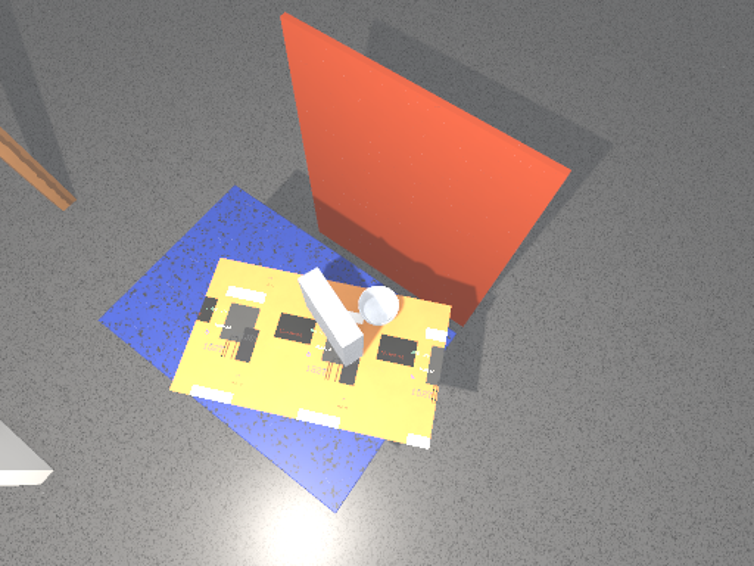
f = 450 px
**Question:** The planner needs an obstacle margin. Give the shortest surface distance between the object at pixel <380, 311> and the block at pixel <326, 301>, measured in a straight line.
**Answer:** 2 inches

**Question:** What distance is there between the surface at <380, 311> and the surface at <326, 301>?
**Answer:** 9 inches

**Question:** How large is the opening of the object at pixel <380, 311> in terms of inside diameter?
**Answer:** 4 inches

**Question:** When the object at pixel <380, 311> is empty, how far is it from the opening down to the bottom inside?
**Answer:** 2 inches

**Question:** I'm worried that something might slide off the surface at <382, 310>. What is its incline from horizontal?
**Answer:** 1 degree

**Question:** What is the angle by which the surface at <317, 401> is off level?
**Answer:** 0 degrees

